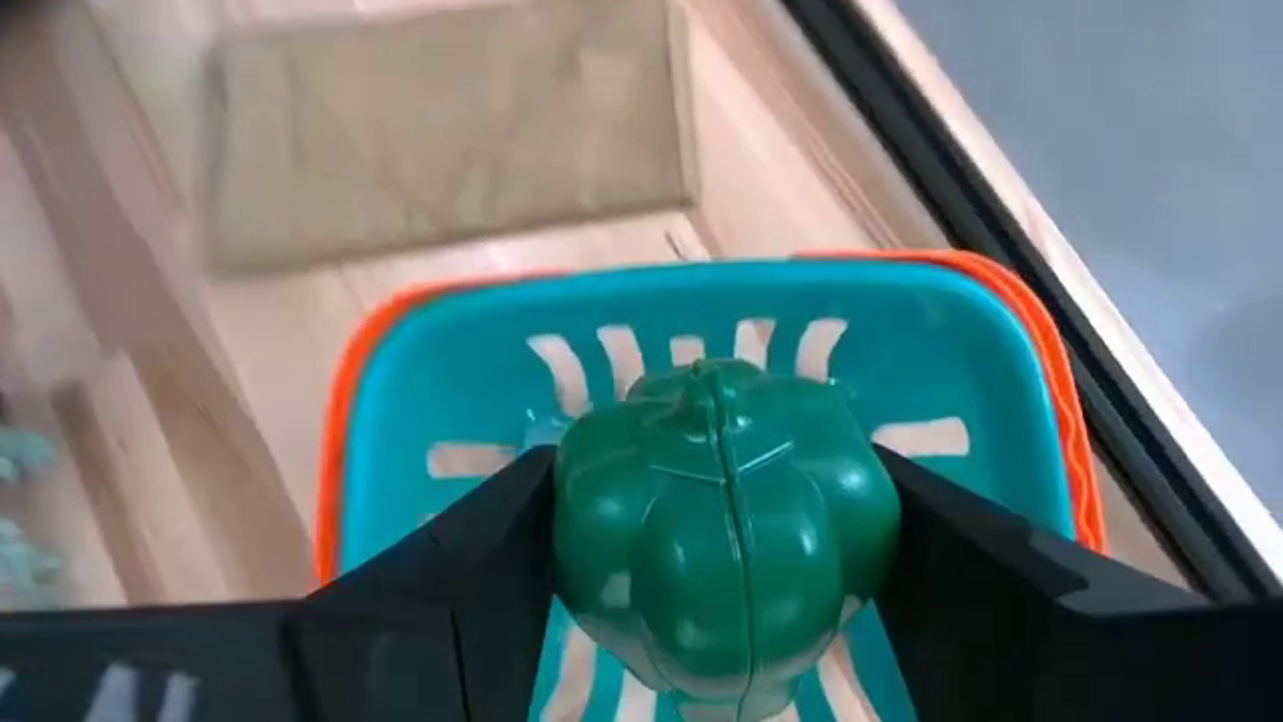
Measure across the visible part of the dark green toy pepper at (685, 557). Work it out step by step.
Real size ≈ 4.7 cm
Endpoints: (610, 650), (826, 386)
Size in pixels = sqrt((826 - 610)^2 + (650 - 386)^2) = 341 px
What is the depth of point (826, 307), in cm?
21.4
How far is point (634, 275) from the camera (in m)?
0.193
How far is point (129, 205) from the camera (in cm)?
32.1
